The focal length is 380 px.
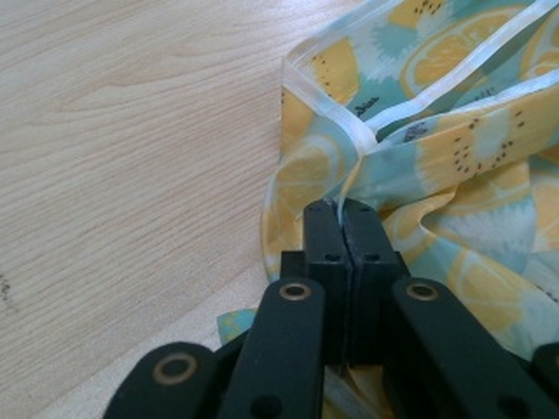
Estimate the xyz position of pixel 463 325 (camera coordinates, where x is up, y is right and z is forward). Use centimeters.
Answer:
(-1.9, 3.1, 6.1)

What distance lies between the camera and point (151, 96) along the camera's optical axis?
157 mm

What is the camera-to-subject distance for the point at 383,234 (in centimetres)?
8.6

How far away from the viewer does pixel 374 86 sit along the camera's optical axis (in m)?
0.144

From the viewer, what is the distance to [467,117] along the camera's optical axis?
0.356 ft

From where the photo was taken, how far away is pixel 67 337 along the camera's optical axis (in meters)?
0.116

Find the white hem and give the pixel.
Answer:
(364, 138)

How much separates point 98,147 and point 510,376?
147 millimetres

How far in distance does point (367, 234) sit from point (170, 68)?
12.2 centimetres

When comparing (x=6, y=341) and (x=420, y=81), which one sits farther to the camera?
(x=420, y=81)

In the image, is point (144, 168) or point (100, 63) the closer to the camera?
point (144, 168)

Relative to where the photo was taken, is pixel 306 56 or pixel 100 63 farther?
pixel 100 63

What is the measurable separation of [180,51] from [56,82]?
54 mm

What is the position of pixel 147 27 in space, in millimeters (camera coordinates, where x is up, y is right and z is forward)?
(85, -61, 177)

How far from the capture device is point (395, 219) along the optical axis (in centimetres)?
10.4

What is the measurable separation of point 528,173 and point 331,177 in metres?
0.060

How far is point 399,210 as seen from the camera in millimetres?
107

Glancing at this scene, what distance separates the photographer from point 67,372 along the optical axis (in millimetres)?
111
